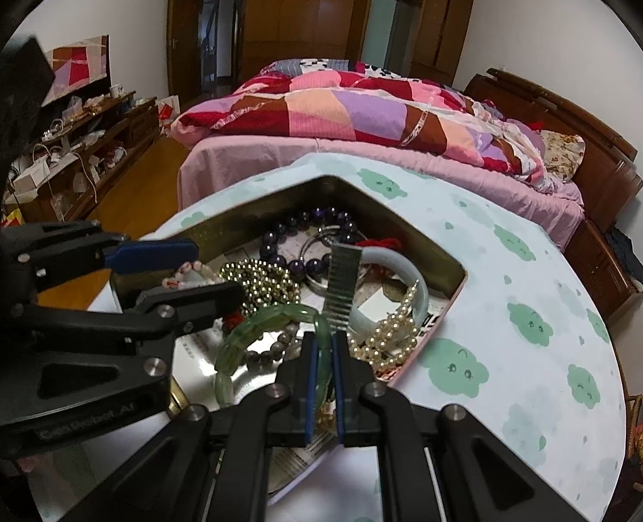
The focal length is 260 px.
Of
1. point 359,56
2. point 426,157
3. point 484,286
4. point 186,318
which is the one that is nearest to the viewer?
point 186,318

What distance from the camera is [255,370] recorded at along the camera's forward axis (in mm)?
143

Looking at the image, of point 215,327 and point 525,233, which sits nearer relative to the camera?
point 215,327

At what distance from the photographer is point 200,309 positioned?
99mm

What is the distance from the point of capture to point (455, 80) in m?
2.450

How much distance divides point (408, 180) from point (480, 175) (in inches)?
28.88

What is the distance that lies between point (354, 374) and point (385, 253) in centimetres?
12.3

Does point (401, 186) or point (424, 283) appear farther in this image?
point (401, 186)

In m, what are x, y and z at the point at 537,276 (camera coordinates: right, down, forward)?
(0.260, 0.015, 0.235)

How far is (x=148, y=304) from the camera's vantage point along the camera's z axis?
8.2cm

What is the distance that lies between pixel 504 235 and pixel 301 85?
0.937 m

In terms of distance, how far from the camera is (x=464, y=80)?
226.9cm

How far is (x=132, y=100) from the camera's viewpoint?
125.1cm

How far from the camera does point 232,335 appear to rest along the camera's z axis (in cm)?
12.2

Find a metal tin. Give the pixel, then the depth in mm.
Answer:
(418, 241), 193 mm

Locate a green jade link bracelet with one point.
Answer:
(261, 328)

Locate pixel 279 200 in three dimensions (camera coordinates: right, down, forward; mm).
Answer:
(-33, -48, 202)

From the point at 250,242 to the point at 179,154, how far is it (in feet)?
6.146

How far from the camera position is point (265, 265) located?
0.182m
